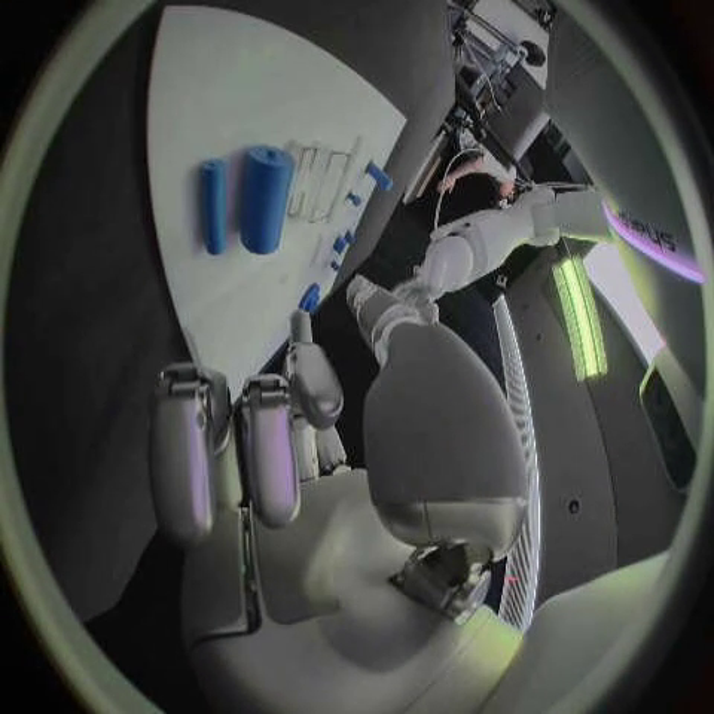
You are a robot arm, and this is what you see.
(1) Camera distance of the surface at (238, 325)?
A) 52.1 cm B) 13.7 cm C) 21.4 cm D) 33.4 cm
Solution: C) 21.4 cm
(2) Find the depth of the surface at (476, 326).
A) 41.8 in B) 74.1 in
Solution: B) 74.1 in
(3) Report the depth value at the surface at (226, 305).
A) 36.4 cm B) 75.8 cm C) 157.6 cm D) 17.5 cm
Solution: D) 17.5 cm
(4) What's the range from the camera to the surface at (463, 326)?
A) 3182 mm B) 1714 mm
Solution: B) 1714 mm
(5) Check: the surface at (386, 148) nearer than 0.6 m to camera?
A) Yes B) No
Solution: A) Yes
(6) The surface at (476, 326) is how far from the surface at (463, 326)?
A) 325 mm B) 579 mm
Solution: A) 325 mm
